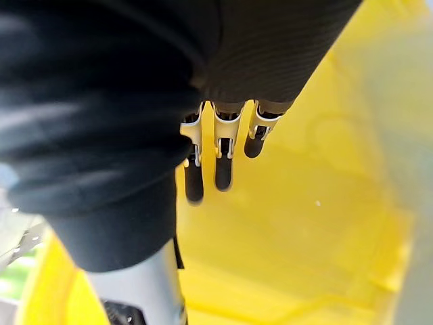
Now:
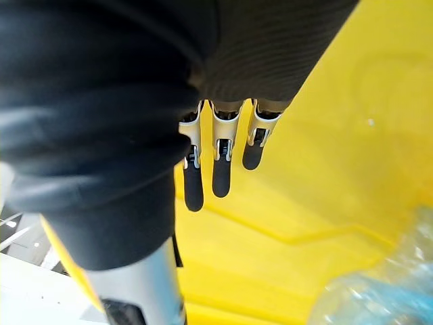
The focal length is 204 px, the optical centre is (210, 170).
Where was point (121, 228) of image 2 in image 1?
on the gripper
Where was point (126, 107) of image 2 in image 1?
on the gripper
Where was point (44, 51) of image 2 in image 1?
on the gripper
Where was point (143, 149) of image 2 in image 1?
on the gripper
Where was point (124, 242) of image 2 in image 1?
on the gripper
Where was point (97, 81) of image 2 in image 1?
on the gripper
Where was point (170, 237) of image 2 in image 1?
on the gripper
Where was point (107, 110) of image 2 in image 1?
on the gripper
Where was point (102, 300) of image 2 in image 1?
on the gripper
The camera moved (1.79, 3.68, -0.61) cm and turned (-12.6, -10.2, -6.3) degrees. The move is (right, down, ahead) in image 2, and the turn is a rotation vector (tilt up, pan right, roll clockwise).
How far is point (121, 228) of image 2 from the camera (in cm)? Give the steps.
Match in image 1: it moves with the camera, so can't triangulate
Depth by eye ≈ 5.8 cm
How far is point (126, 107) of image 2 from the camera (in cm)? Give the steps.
Match in image 1: it moves with the camera, so can't triangulate
Depth by eye ≈ 4.4 cm
